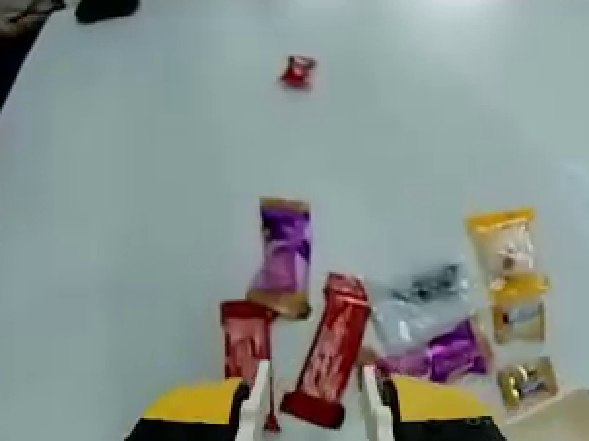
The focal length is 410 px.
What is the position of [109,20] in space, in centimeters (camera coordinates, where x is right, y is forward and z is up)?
(-25.8, 47.6, 26.9)

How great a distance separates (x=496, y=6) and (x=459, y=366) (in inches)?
22.71

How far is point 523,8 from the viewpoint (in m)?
0.547

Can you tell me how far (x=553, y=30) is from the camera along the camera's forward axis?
51.1cm

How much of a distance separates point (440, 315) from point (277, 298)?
10.3 cm

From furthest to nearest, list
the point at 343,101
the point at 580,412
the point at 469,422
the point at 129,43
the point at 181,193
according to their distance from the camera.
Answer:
1. the point at 129,43
2. the point at 343,101
3. the point at 181,193
4. the point at 580,412
5. the point at 469,422

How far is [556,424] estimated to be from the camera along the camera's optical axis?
19.6 centimetres

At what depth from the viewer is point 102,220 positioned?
29.4 cm

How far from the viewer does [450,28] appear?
476 mm

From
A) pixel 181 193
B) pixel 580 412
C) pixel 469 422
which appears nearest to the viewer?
pixel 469 422

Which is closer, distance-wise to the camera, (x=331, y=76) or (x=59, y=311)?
(x=59, y=311)

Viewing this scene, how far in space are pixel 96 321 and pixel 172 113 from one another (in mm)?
203

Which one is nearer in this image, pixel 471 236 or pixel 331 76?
pixel 471 236

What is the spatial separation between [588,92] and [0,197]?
0.673 m

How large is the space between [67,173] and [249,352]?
22.6cm

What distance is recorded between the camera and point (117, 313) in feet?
0.828

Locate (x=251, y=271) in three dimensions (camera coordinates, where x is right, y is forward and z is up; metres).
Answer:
(-0.029, 0.275, -0.034)

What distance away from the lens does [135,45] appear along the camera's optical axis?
434mm

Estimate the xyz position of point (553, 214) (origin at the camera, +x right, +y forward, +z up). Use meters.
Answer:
(0.222, 0.304, 0.001)

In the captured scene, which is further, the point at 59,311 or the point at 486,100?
the point at 486,100

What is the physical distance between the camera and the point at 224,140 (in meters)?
0.343

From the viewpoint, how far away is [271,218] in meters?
0.276

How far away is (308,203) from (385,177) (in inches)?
2.69
